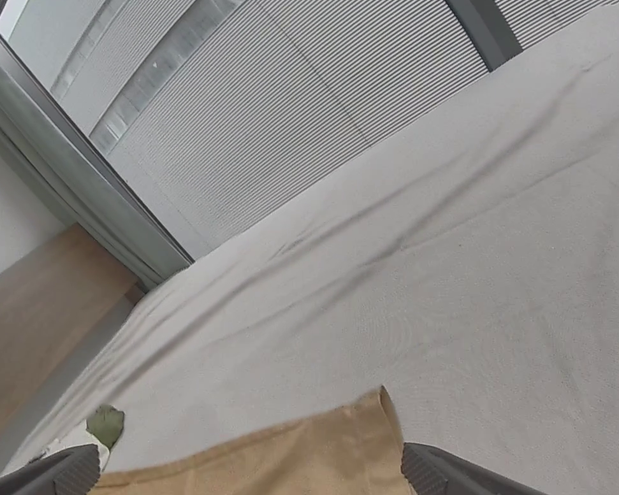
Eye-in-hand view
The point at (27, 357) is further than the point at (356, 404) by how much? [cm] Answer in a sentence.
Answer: That's about 57.4 cm.
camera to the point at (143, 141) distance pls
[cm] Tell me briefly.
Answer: Close to 119.0 cm.
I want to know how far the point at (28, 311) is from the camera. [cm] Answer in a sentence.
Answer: I'd estimate 87.4 cm.
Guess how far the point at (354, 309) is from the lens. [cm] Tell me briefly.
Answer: About 33.2 cm from the camera.
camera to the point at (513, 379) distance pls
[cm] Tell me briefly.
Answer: Estimated at 17.0 cm.
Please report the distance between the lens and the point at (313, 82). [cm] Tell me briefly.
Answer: 103.7 cm or so.
